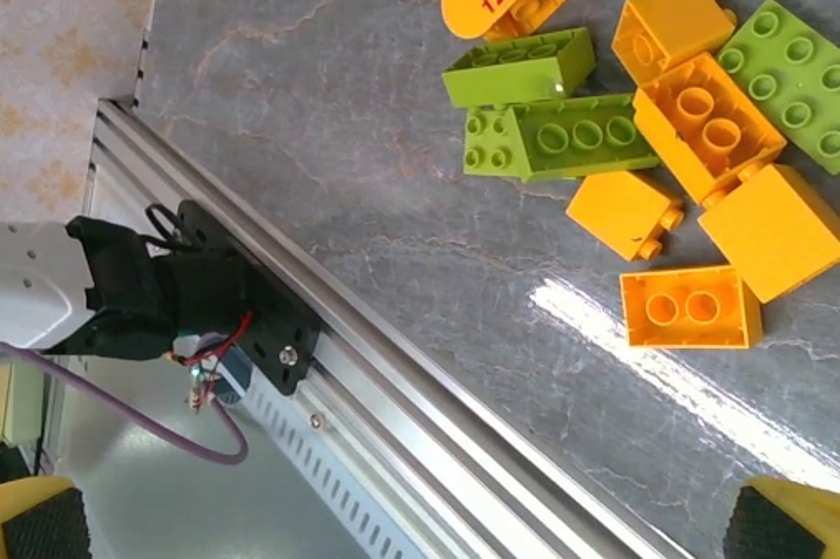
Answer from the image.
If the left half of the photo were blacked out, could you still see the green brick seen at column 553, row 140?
Yes
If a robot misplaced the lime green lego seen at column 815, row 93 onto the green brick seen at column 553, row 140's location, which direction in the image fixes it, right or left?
Right
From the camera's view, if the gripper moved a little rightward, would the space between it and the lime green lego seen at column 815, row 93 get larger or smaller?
Smaller
